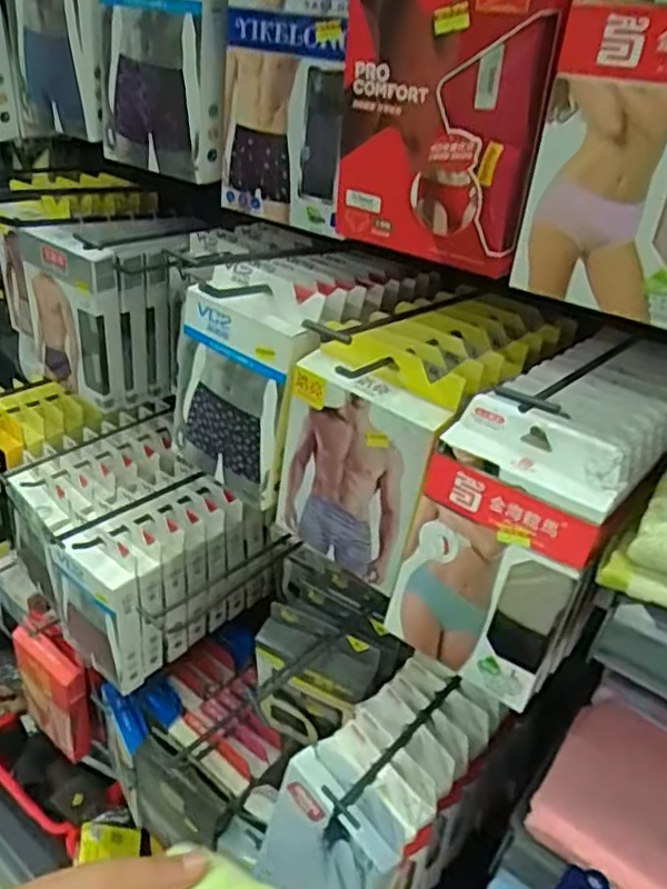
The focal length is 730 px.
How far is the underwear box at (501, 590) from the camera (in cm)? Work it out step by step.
Edges: (411, 524), (581, 630)
Physical span ≈ 13.9 cm
Span in the image = sqrt((581 - 411)^2 + (630 - 524)^2) = 200 px
Depth = focal length * physical span / span in the image = 730 * 13.9 / 200 = 50.7 cm
